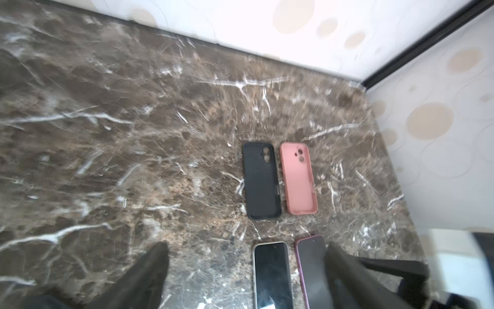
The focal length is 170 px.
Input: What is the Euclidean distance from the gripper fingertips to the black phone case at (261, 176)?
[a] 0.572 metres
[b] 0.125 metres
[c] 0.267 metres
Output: c
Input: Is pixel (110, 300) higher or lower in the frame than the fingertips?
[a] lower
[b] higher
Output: a
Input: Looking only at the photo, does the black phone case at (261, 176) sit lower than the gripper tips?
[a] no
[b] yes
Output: a
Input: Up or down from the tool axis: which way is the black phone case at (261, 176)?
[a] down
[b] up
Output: a
